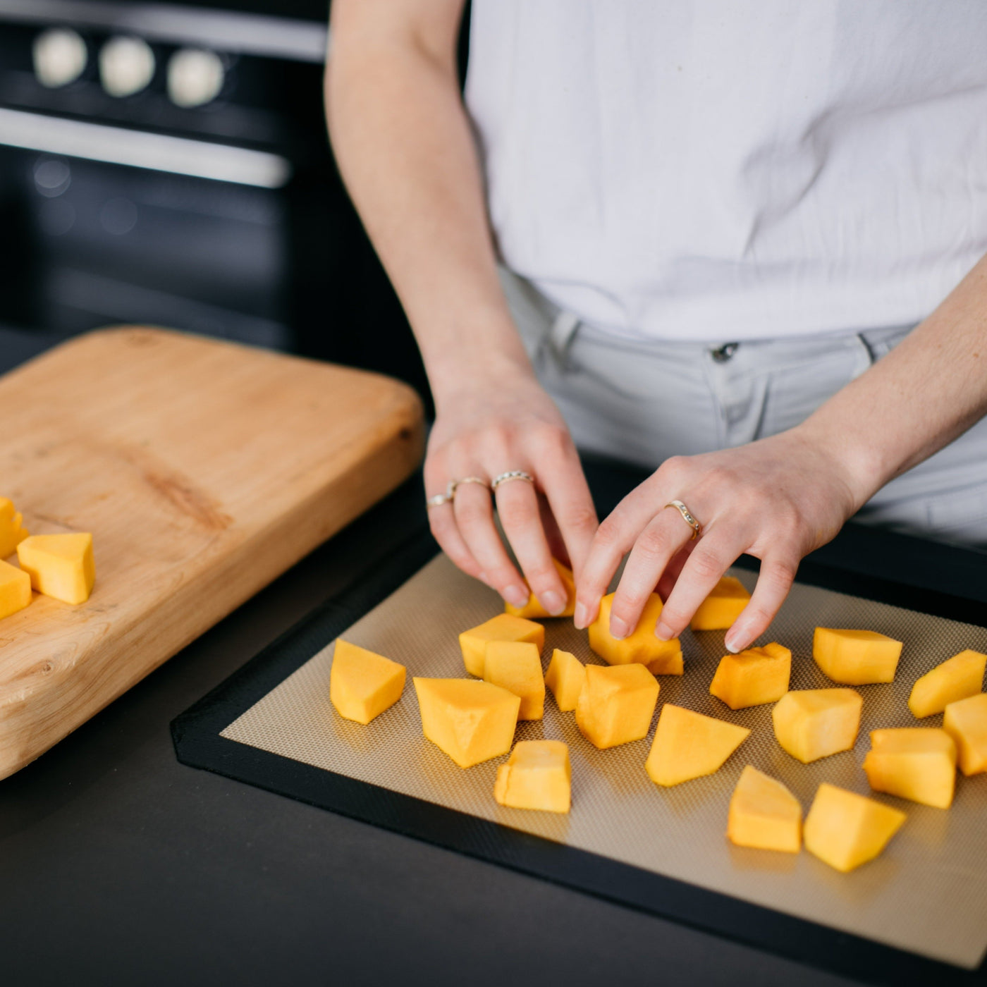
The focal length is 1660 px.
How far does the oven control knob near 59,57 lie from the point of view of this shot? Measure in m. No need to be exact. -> 1.28 m
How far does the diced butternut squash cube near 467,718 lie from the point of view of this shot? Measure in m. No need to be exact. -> 0.52 m
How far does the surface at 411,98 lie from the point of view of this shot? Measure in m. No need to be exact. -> 0.71 m
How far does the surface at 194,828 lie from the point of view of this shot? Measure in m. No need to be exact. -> 0.50 m
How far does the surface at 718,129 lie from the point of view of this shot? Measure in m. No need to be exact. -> 0.63 m
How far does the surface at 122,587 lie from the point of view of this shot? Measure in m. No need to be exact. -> 0.58 m
